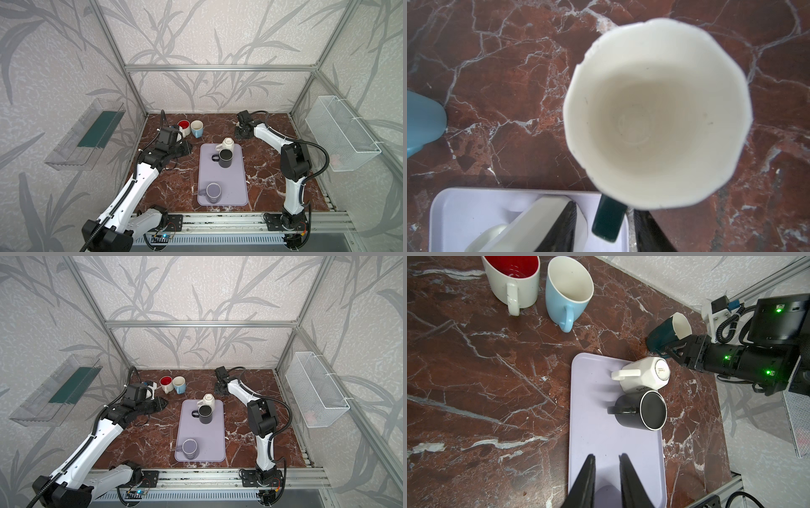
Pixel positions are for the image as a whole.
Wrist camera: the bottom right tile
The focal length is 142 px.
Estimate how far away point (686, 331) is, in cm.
41.4
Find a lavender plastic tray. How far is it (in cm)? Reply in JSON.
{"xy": [603, 441], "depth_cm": 33.5}
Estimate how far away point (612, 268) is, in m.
0.45
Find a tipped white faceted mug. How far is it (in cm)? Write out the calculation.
Pixel: (642, 375)
Edge pixels: (620, 384), (669, 367)
Span in the image = sqrt((669 - 620)^2 + (384 - 367)^2) = 52 px
Real span ≈ 12.3 cm
Distance from the camera = focal length * real span / span in the image = 142 * 12.3 / 52 = 33.6 cm
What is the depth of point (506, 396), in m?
0.26
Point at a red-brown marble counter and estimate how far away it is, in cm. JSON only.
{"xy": [494, 365], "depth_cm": 26.0}
